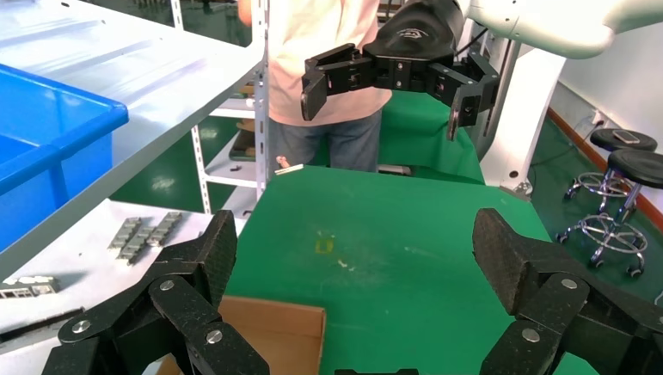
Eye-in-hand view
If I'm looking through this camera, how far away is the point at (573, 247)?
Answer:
1.982m
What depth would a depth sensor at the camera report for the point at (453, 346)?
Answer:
0.525m
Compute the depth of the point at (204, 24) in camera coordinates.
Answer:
4.898m
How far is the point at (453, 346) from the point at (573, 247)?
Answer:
1.835m
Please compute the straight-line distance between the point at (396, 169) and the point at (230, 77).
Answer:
0.864m
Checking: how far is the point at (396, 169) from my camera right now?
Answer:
1.364m
